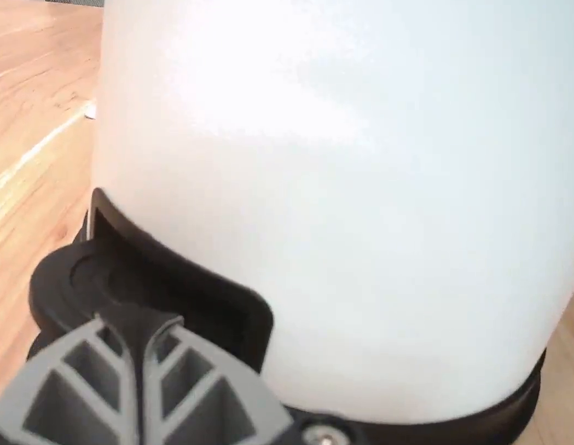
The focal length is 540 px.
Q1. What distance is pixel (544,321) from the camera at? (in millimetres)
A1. approximately 150 millimetres

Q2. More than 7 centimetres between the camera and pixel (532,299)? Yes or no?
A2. yes

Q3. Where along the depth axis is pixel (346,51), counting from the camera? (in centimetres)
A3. approximately 10.1 centimetres

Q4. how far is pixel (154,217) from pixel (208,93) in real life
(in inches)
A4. approximately 1.5 inches

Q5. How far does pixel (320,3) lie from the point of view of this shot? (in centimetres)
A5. approximately 9.9 centimetres

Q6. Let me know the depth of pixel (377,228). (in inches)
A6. approximately 4.6 inches

